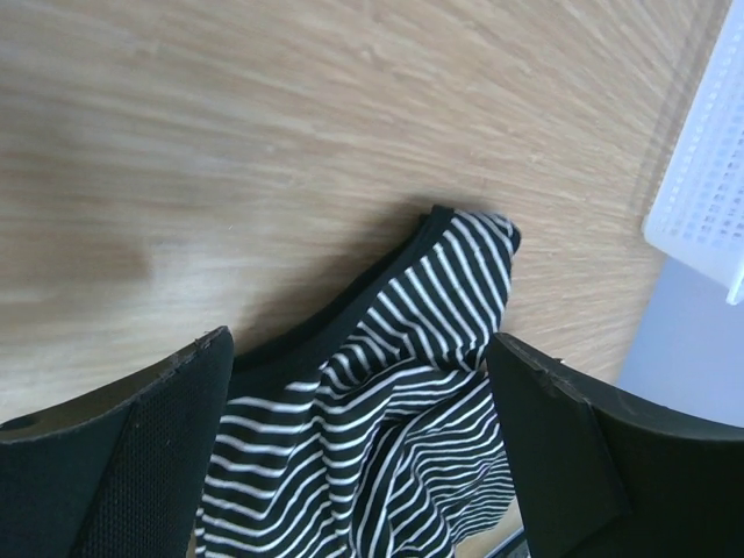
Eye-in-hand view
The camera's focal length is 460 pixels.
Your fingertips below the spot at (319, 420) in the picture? no
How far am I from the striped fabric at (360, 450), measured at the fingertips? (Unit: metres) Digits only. 0.090
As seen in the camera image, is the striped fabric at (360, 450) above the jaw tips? no
